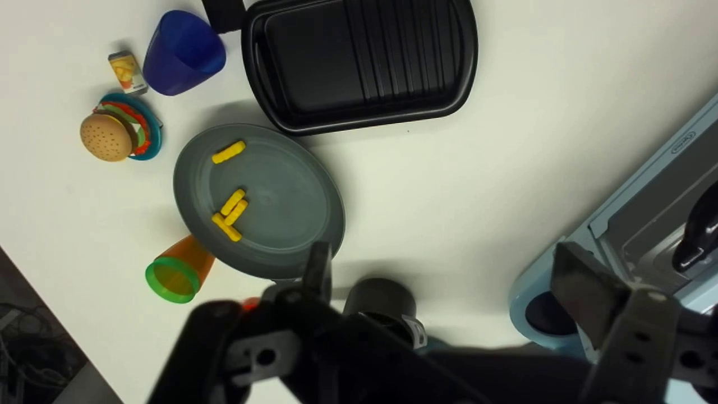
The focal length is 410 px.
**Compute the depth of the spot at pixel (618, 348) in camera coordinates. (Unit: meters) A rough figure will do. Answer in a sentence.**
The spot at pixel (618, 348) has a depth from the camera of 0.09 m.

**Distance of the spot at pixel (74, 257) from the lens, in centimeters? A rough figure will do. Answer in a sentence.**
Along the camera's viewing axis, the spot at pixel (74, 257) is 76 cm out.

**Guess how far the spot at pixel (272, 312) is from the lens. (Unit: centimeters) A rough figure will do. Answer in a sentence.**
The camera sees the spot at pixel (272, 312) at a depth of 11 cm.

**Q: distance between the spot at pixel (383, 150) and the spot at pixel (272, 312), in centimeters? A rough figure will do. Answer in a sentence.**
distance from the spot at pixel (383, 150) to the spot at pixel (272, 312) is roughly 43 cm

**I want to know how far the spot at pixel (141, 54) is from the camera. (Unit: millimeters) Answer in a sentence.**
The estimated depth of the spot at pixel (141, 54) from the camera is 518 mm.

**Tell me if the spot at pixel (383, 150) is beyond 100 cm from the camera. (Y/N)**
N

